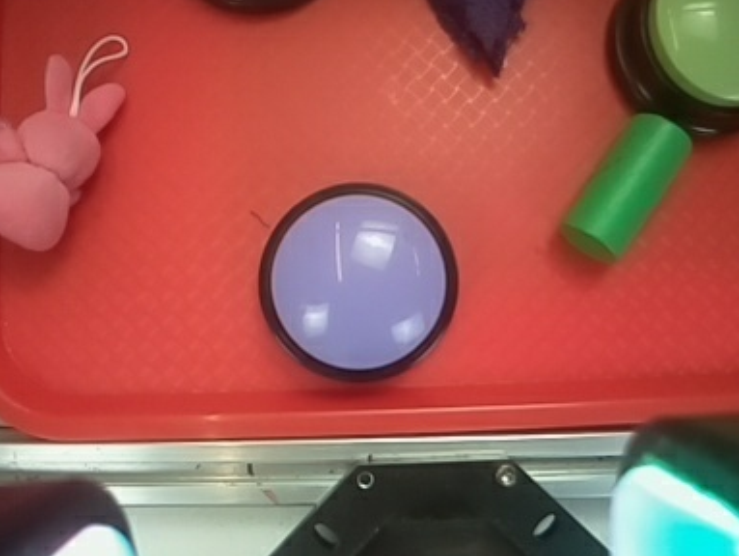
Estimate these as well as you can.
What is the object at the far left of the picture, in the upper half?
It is a pink plush toy with long ears and a string loop.
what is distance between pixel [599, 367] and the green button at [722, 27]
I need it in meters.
0.170m.
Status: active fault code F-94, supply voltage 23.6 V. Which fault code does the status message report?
F-94
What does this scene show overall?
A bright tray holds several small objects, including domed push buttons, a soft toy and a cylinder. Parts of a gripper show along the bottom edge, in front of a metal rail.
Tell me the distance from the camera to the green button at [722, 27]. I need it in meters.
0.284m.
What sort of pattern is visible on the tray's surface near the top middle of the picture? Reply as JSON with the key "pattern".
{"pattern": "crisscross diamond grid"}
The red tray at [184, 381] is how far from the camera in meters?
0.320m.
